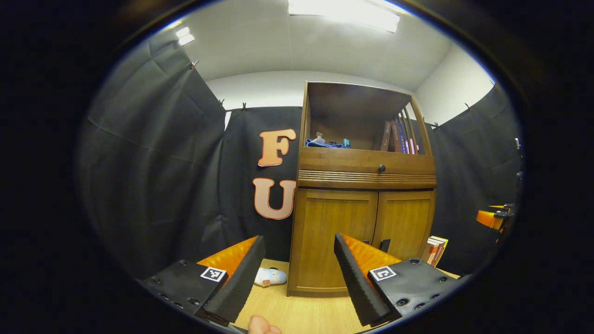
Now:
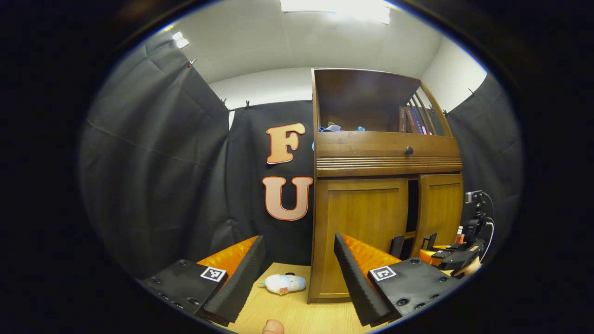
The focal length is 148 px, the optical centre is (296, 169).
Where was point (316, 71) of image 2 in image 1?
[309, 83]
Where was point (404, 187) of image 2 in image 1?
[373, 199]
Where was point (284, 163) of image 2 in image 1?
[273, 166]
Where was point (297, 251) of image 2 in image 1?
[278, 247]
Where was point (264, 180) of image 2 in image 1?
[254, 180]
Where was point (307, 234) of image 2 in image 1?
[287, 232]
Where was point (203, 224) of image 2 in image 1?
[195, 219]
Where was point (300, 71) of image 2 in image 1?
[298, 74]
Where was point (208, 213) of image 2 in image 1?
[201, 209]
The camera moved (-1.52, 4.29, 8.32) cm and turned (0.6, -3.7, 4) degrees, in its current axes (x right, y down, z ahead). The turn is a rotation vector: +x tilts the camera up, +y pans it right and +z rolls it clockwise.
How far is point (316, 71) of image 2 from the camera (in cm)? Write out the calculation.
Same point in image 1: (309, 83)
Lens distortion: too large to triangulate
Depth ≈ 58.9 cm
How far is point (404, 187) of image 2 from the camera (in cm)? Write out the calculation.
Same point in image 1: (373, 199)
Lens distortion: too large to triangulate
Depth ≈ 35.6 cm
